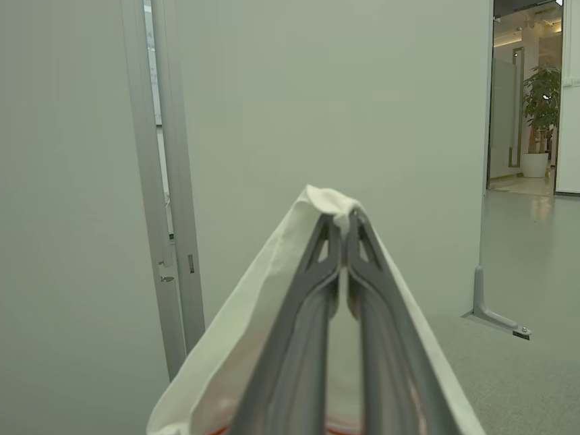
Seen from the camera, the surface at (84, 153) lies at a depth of fifty centimetres.
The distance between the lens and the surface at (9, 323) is forty-nine centimetres.
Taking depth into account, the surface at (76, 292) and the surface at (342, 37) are sixty-five centimetres apart.
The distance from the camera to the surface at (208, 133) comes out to fifty-eight centimetres.
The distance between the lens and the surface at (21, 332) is fifty centimetres.
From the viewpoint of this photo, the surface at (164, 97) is fifty-three centimetres away.
